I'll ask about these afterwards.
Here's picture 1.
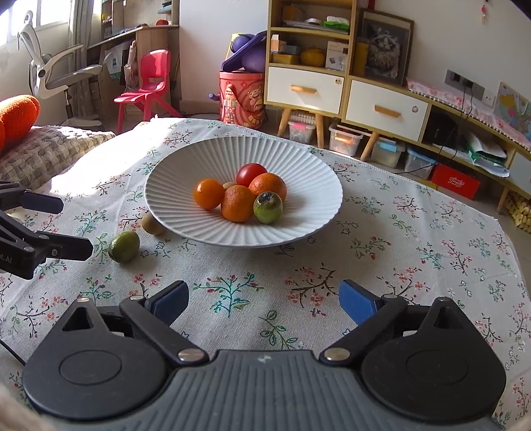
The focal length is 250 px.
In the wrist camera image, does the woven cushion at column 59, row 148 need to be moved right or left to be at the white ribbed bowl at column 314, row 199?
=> right
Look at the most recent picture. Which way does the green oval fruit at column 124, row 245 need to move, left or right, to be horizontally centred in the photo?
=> right
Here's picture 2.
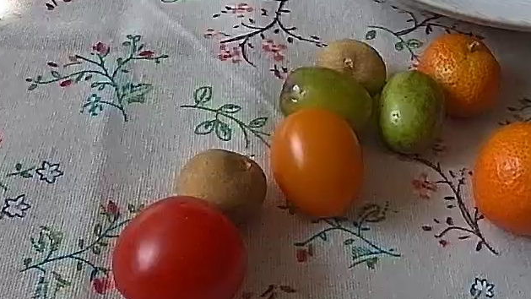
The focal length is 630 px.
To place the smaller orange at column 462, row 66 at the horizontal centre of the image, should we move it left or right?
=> left
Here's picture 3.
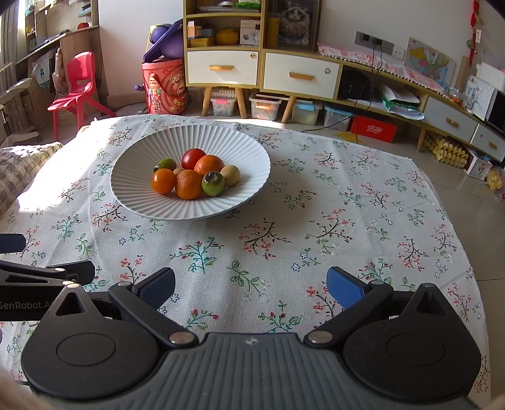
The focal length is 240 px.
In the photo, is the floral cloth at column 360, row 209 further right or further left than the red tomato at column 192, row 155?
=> right
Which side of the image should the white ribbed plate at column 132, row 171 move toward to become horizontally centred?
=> right
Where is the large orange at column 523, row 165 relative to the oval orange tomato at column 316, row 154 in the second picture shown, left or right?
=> right
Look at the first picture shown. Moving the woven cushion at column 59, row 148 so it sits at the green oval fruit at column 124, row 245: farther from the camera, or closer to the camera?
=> closer
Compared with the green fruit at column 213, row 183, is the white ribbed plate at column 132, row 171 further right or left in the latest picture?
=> left
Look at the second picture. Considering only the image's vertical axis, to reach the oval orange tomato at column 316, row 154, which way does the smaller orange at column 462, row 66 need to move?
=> down
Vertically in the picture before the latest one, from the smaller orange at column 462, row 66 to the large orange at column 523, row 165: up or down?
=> down
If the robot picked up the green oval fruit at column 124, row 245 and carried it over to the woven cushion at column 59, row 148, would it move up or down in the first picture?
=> up
